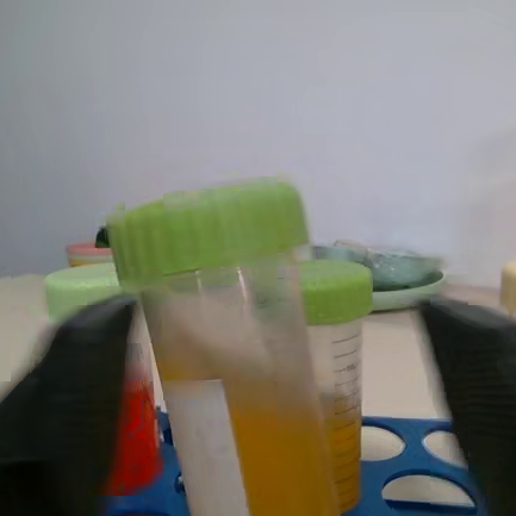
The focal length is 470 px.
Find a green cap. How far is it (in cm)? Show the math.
Pixel: (232, 225)
Opposite edges: (200, 191), (216, 266)
Size in pixels = sqrt((216 - 200)**2 + (266 - 191)**2) = 77 px
Actual size ~ 1.4 cm
Depth = focal length * actual size / size in pixels = 470 * 1.4 / 77 = 8.5 cm
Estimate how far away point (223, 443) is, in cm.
8.9
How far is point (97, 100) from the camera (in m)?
0.855
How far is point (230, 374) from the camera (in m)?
0.086
